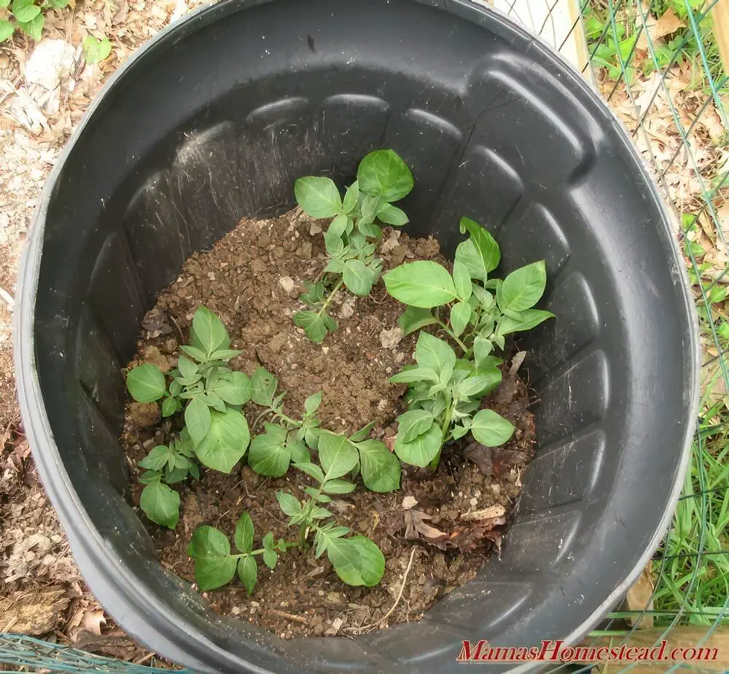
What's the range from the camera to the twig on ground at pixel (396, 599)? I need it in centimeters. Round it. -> About 91 cm.
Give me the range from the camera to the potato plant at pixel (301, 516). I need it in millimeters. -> About 850 mm.
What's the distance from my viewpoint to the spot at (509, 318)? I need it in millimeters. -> About 908 mm.
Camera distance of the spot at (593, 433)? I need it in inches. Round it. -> About 34 in.
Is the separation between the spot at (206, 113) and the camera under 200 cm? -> Yep.
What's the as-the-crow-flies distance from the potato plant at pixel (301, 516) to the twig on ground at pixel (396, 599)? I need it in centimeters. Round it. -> About 14 cm.
